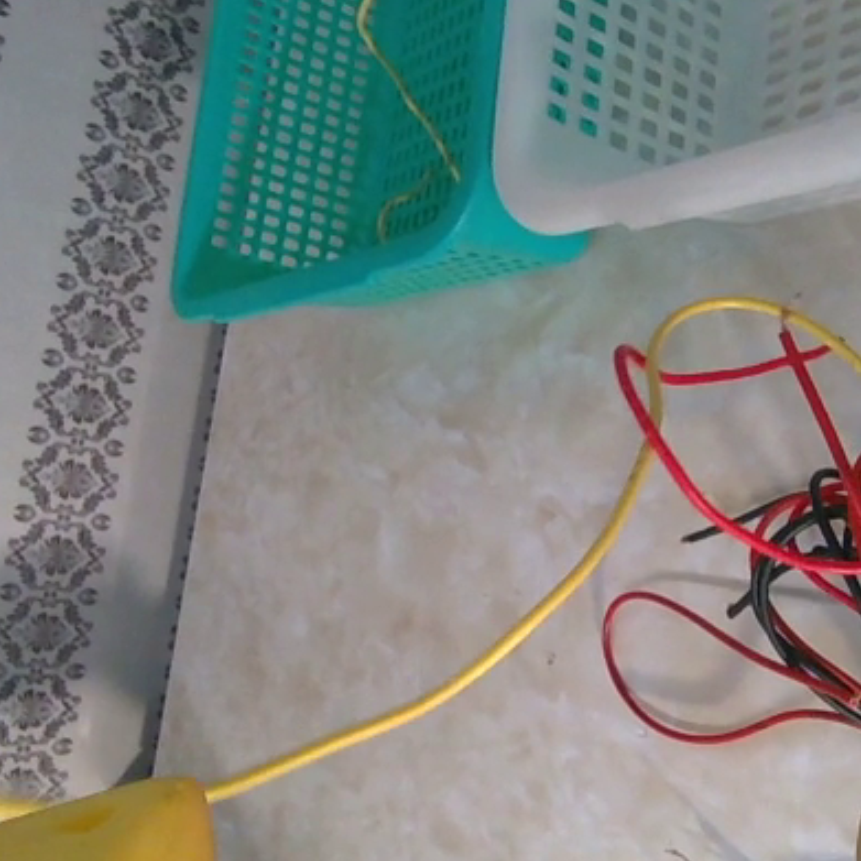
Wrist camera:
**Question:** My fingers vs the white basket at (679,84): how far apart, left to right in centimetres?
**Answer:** right by 6.0 cm

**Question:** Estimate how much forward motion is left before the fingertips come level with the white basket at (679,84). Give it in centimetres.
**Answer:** about 31.0 cm

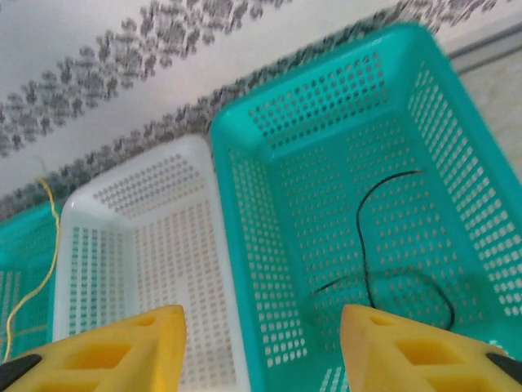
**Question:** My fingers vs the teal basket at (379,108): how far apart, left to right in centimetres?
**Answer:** right by 15.5 cm

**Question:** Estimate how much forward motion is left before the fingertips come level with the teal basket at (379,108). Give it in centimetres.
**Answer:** about 35.7 cm

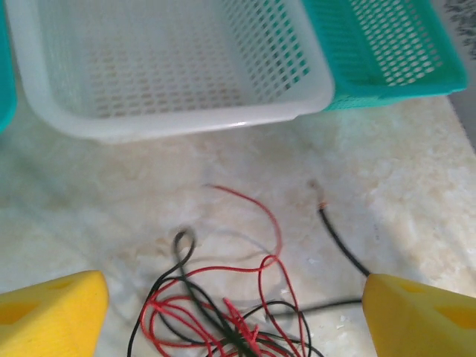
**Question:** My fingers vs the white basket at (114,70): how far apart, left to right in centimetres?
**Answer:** left by 13.2 cm

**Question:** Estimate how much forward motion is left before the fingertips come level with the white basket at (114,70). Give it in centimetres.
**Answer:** about 26.8 cm

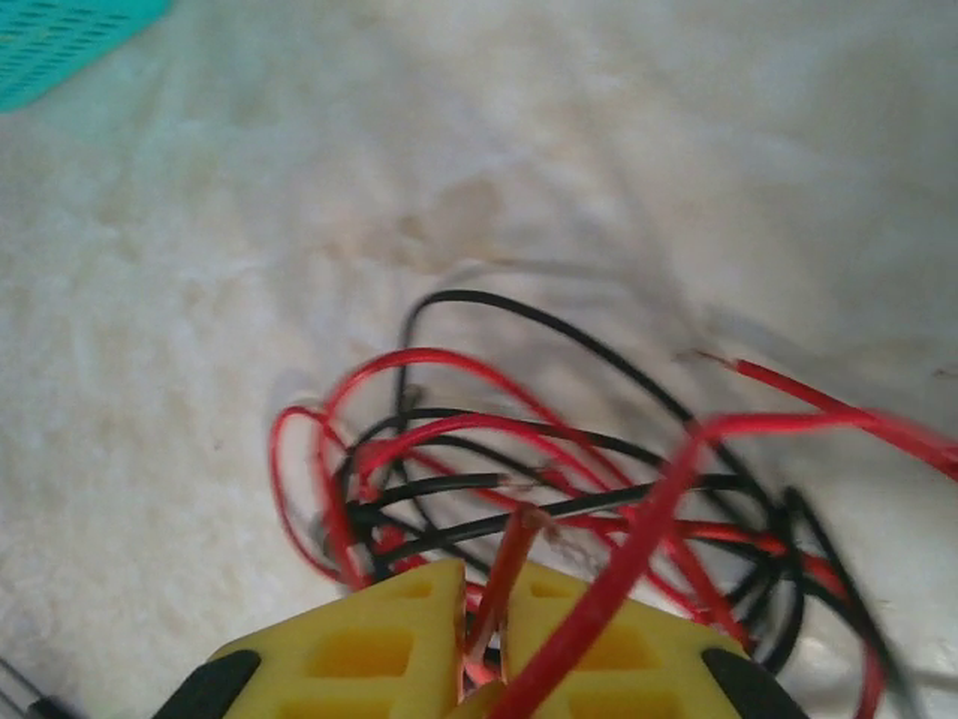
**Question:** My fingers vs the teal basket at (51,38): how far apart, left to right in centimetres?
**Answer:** left by 18.4 cm

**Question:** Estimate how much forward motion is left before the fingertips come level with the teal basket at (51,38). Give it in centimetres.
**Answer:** about 22.0 cm

